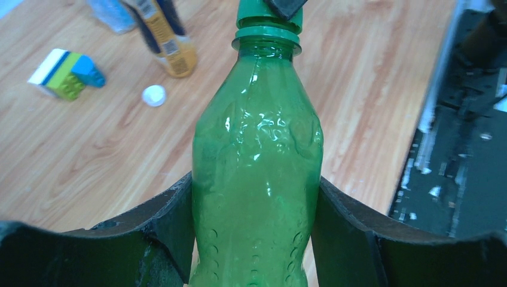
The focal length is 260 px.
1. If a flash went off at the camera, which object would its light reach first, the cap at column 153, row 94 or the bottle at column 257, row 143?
the bottle
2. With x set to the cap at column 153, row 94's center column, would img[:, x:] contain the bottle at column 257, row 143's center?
yes
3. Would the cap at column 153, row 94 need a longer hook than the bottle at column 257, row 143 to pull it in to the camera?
yes
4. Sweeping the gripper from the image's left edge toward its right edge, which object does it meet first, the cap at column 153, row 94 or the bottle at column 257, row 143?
the cap
